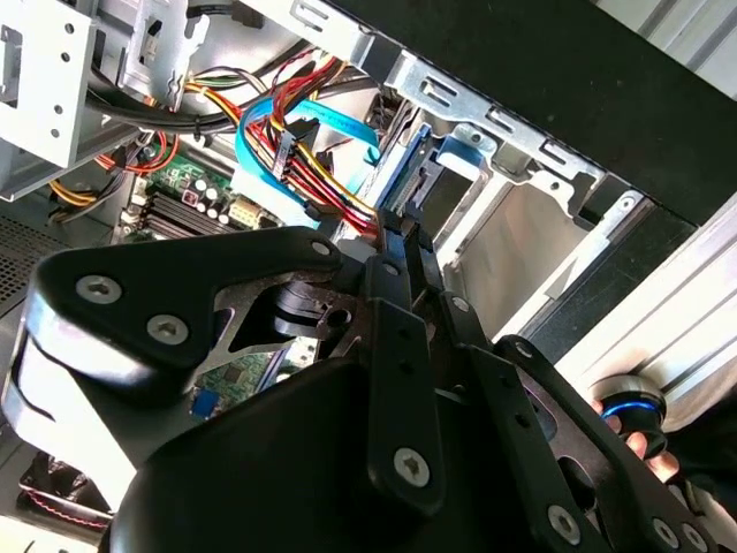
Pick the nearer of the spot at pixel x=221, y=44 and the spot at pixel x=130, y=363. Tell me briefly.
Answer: Looks like the spot at pixel x=130, y=363.
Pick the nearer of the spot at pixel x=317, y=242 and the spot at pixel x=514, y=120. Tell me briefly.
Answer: Looks like the spot at pixel x=317, y=242.
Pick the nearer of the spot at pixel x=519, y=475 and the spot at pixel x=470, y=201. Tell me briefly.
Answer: Looks like the spot at pixel x=519, y=475.
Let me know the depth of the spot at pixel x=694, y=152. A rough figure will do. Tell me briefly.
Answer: Roughly 15 centimeters.
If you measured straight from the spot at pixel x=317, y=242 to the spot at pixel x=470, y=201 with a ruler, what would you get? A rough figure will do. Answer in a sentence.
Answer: It comes to 9 centimeters.
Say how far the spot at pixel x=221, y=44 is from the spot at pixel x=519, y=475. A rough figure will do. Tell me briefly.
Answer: 32 centimeters or so.
